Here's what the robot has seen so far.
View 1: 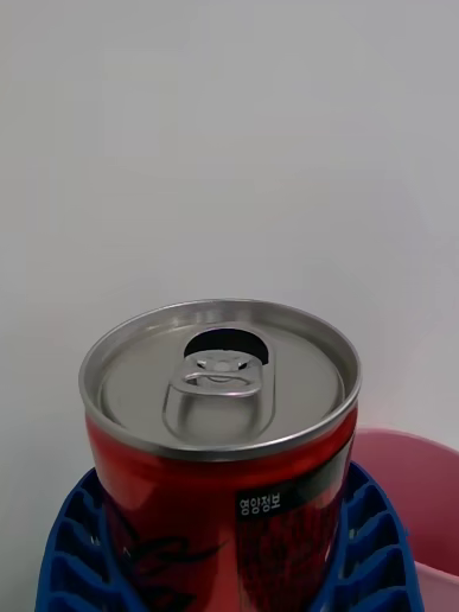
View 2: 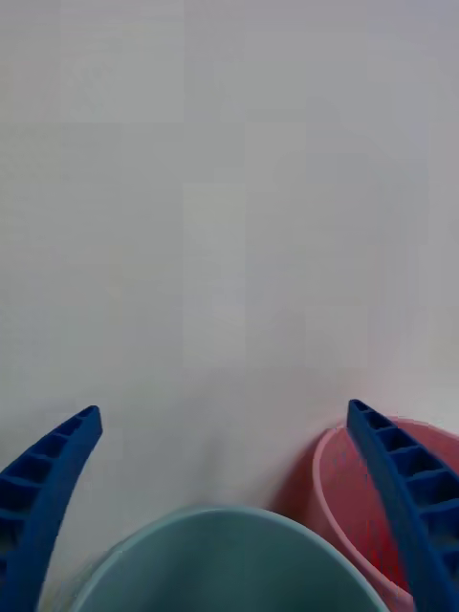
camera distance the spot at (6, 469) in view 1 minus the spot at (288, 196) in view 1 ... -5.1 centimetres
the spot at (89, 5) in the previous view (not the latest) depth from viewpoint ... 19.2 centimetres
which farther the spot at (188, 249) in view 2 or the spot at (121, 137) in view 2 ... The spot at (188, 249) in view 2
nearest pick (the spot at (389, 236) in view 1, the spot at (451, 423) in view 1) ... The spot at (389, 236) in view 1
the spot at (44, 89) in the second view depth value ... 11.7 centimetres
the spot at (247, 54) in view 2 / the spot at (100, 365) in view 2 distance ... 14.4 centimetres
